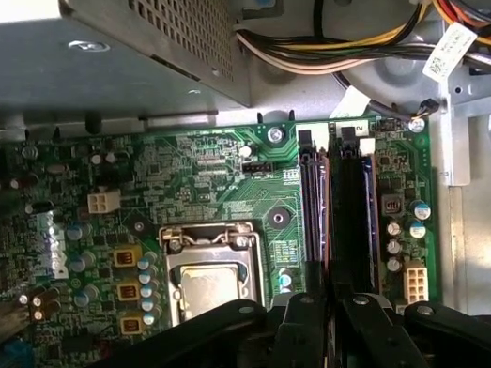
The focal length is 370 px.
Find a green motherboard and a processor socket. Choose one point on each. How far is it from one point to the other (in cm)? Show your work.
Green motherboard: at (95, 208), depth ≈ 18.8 cm
Processor socket: at (214, 265), depth ≈ 19.2 cm
Gap across the image ≈ 6.7 cm
Depth gap = 19.2 − 18.8 = 0.4 cm
Distance = √(gap across the image² + depth gap²) = √(6.7² + 0.4²) = 6.7 cm
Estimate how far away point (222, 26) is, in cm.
14.7
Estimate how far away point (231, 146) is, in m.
0.193
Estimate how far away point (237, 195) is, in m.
0.194
